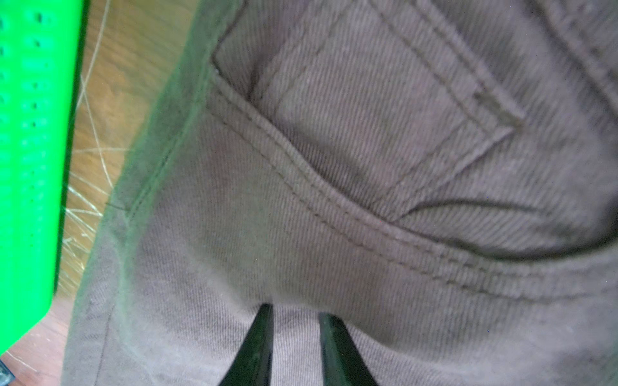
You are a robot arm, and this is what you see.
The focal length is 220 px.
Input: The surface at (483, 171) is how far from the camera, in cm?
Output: Approximately 6 cm
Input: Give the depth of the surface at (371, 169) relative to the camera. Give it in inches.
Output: Approximately 3 in
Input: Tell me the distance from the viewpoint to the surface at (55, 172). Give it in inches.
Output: Approximately 4 in
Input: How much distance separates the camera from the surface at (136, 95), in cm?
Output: Approximately 9 cm
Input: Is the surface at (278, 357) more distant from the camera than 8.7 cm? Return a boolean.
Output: True
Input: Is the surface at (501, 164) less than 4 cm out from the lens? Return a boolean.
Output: False
